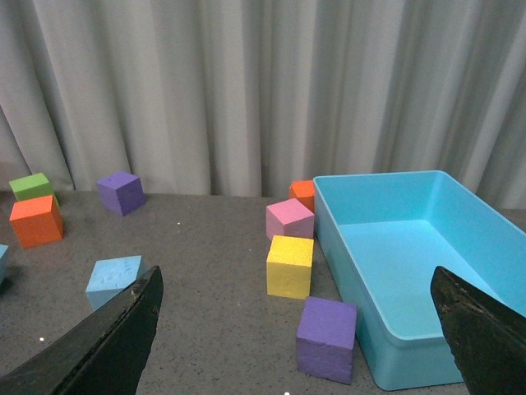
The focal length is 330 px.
* **the block near 327,322 physical width:** 5.6 cm
